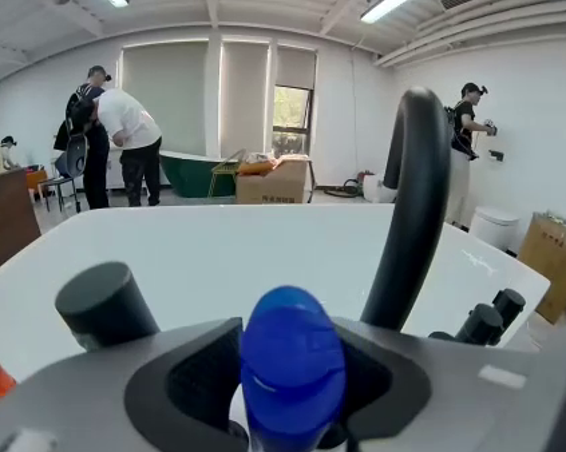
Point column 317, row 50 is less than 6 m from camera, true?
Answer:
Yep
From this vantage point, how far off is point column 162, row 163?
Answer:
It's about 2.55 m away.
Report the depth value at point column 206, row 304.
Answer:
Point column 206, row 304 sits about 0.55 m away.
Tell me the distance between the camera and point column 234, row 226.
Answer:
Point column 234, row 226 sits about 0.75 m away.
Please tell me the depth of point column 355, row 117 as seen from the camera.
Answer:
Somewhere near 3.50 m.
